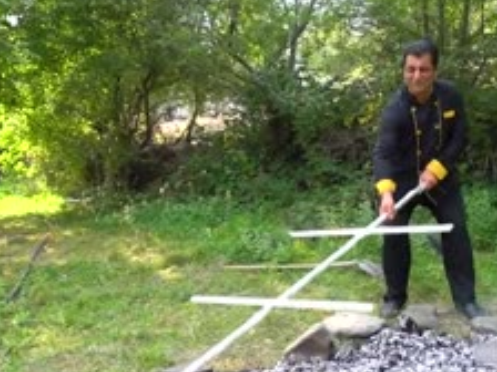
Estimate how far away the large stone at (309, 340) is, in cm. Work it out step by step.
Edges: (284, 350), (334, 349)
Real size ≈ 27.4 cm
Size in the image = √((334 − 284)² + (350 − 349)²) = 50 px
Focal length ≈ 740 px
Distance from the camera = focal length × real size / size in the image = 740 × 27.4 / 50 = 405.5 cm
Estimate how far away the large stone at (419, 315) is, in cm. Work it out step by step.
Edges: (398, 318), (438, 318)
Real size ≈ 23.8 cm
Size in the image = 438 − 398 = 40 px
Distance from the camera = focal length × real size / size in the image = 740 × 23.8 / 40 = 440.3 cm
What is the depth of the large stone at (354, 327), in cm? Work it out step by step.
Edges: (322, 325), (385, 325)
Real size ≈ 35.9 cm
Size in the image = 385 − 322 = 63 px
Distance from the camera = focal length × real size / size in the image = 740 × 35.9 / 63 = 421.7 cm
